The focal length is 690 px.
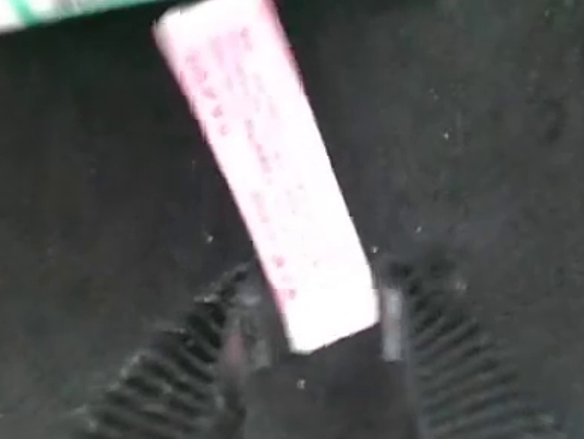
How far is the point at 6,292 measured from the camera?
0.125 metres

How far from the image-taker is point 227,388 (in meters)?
0.102

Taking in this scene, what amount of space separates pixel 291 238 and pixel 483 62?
0.160 feet

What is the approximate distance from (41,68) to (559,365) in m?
0.118

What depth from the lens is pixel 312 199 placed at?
122mm

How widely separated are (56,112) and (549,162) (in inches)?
3.63

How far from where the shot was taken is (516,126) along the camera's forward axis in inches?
5.13

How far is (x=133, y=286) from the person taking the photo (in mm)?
128

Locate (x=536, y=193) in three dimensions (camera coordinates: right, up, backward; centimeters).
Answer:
(4.9, 0.5, -13.5)

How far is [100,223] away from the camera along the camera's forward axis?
124 mm

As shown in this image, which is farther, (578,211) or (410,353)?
(578,211)

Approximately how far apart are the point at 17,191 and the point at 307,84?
0.173 ft

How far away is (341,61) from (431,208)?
0.034 meters

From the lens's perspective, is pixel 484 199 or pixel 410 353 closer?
pixel 410 353

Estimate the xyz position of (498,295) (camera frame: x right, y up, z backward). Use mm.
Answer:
(43, -16, -140)

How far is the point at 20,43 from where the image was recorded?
0.370ft

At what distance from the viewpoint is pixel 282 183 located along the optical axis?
12.1cm

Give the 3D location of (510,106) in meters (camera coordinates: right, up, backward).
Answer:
(0.042, 0.022, -0.129)

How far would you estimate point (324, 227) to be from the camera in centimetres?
12.3

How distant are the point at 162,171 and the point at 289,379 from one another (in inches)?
1.92
